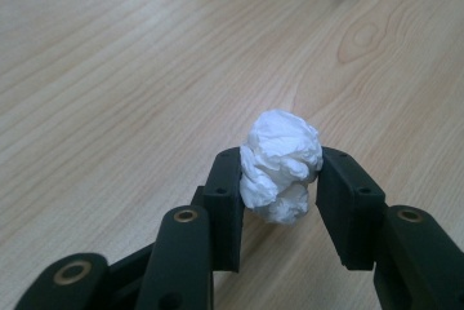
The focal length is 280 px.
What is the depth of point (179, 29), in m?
0.17
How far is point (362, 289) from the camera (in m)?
0.12
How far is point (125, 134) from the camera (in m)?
0.14
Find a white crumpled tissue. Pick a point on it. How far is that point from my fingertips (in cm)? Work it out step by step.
Where the fingertips would meet: at (276, 173), depth ~ 11.4 cm
White crumpled tissue: at (280, 167), depth ~ 9.0 cm
Ahead = object depth - fingertip depth = 9.0 - 11.4 = -2.4 cm
Right of the fingertips ~ -0.1 cm
Down from the fingertips ~ -0.4 cm
Distance = sqrt(ahead**2 + right**2 + down**2) = sqrt((-2.4)**2 + (-0.1)**2 + (-0.4)**2) = 2.4 cm
